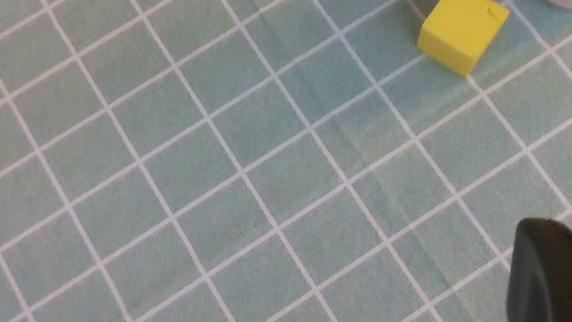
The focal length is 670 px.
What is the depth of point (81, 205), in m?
0.397
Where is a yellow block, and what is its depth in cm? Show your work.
Pixel: (465, 21)
Opposite edges: (433, 10), (488, 45)
Apparent size = sqrt((488 - 433)^2 + (45 - 10)^2) = 65 px
Real size: about 3.5 cm
Depth = focal length * real size / apparent size = 670 * 3.5 / 65 = 36.1 cm
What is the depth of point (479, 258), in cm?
37.2
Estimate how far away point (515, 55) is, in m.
0.400
